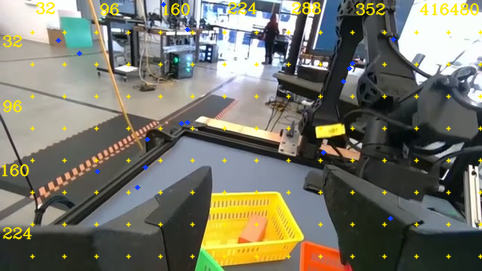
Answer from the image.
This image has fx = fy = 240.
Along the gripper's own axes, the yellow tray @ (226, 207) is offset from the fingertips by 41 mm left, 208 mm down and 268 mm forward.
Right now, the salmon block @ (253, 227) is 314 mm from the gripper tips.
